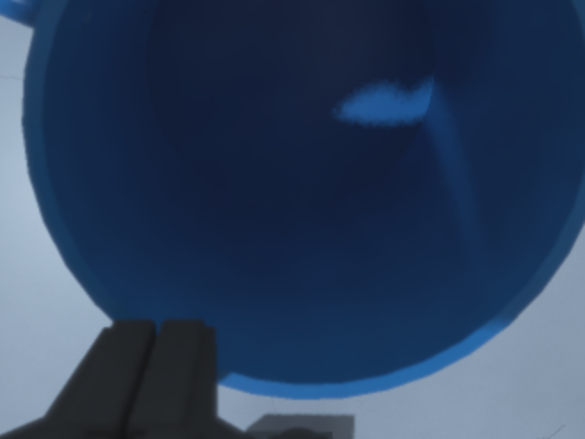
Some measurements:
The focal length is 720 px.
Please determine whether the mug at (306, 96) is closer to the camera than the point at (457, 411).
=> Yep
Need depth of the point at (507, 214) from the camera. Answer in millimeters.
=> 140 millimeters
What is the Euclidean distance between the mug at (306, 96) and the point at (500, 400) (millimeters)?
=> 129 millimeters
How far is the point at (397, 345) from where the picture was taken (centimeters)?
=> 13.3 centimeters
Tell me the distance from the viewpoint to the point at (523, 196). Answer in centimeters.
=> 13.7 centimeters
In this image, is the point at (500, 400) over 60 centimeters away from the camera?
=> Nope
